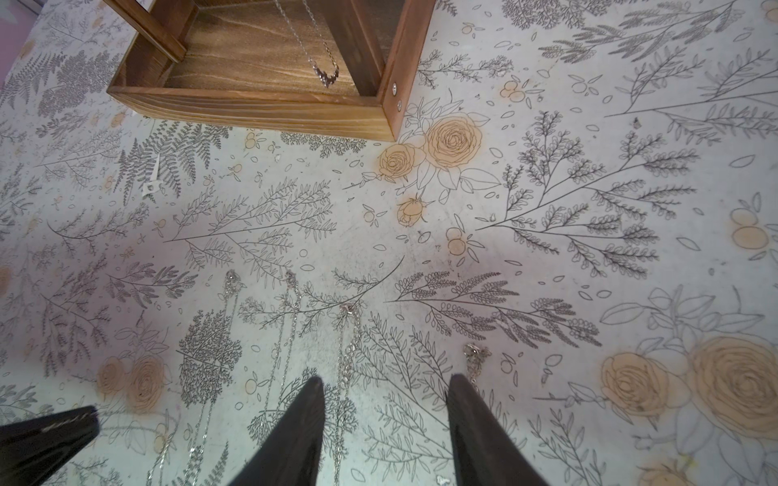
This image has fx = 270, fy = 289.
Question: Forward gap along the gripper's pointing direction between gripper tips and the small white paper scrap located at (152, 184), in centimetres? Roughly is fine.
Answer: 18 cm.

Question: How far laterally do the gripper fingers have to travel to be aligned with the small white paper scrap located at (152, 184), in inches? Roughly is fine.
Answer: Left: 9 in.

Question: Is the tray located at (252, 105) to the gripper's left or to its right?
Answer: Left.

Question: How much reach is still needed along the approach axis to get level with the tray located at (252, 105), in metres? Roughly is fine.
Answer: 0.16 m.

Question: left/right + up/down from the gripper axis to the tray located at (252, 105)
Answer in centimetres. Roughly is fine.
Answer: Left: 10 cm, then up: 8 cm.

